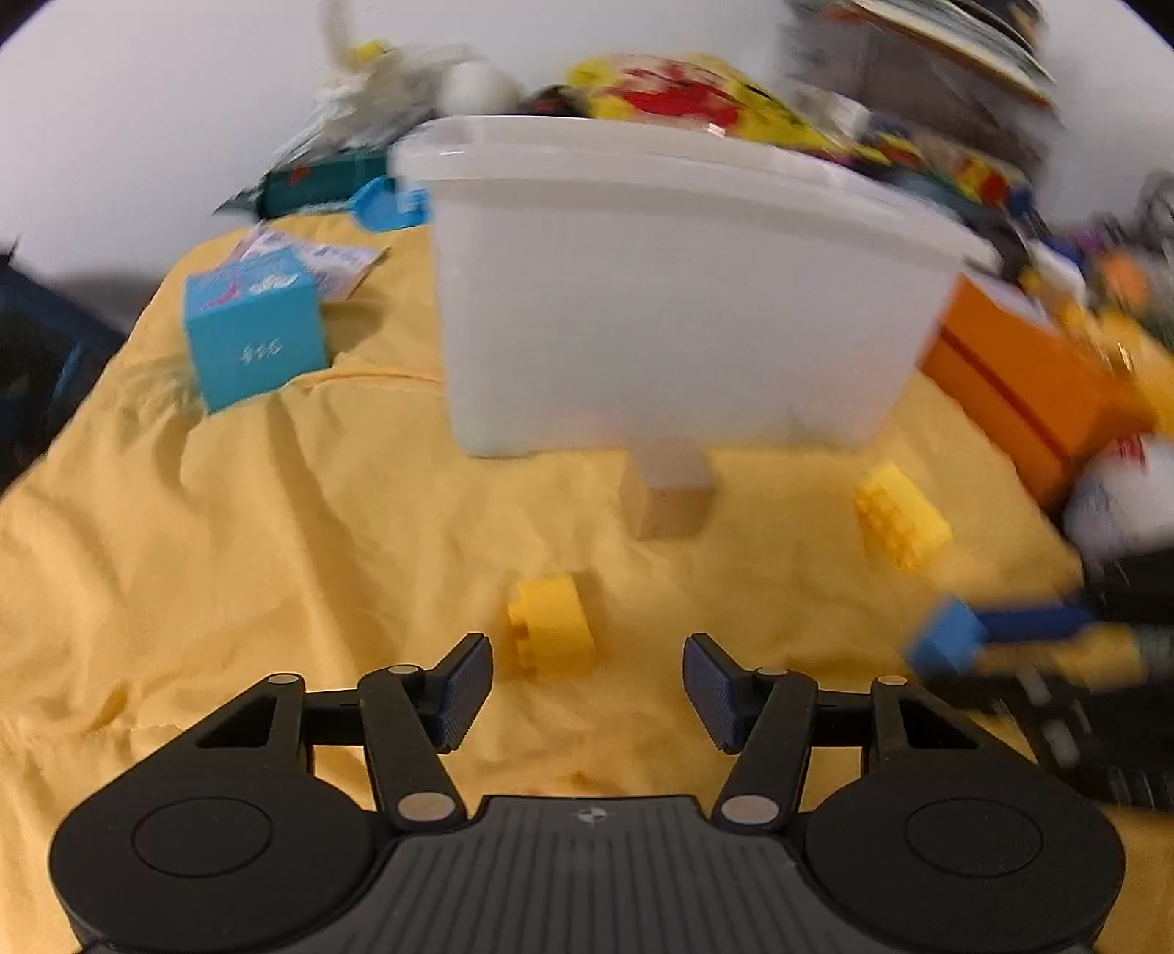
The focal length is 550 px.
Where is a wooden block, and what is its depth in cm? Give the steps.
Position in the image: (666, 488)
Opposite edges: (666, 439), (669, 538)
Apparent span = sqrt((669 - 666)^2 + (538 - 439)^2) = 99 px
True span ≈ 4.0 cm
Distance = focal length * true span / apparent span = 550 * 4.0 / 99 = 22.2 cm
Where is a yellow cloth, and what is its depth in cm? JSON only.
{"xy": [315, 528], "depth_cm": 19.5}
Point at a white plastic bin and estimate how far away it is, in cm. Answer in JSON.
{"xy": [633, 282], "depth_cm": 19.0}
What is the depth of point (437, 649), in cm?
17.6
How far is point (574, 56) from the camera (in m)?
0.50
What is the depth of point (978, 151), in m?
0.39
